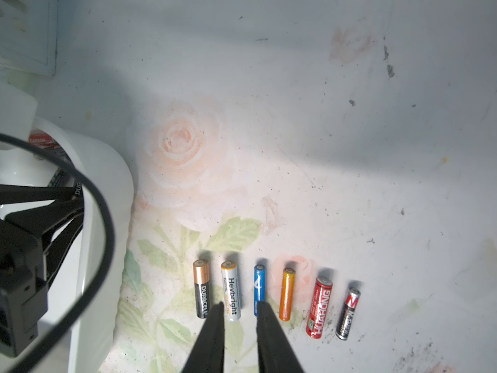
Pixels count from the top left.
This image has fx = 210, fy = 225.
Input: How far does the hand need to go straight ahead to be even with the orange battery located at x=287, y=272?
Output: In the pointing direction, the distance still to close between the jaws and the orange battery located at x=287, y=272 is 7.1 centimeters.
Input: Do I correct left or right to get aligned with the orange battery located at x=287, y=272?
Output: The orange battery located at x=287, y=272 lies to the gripper's right.
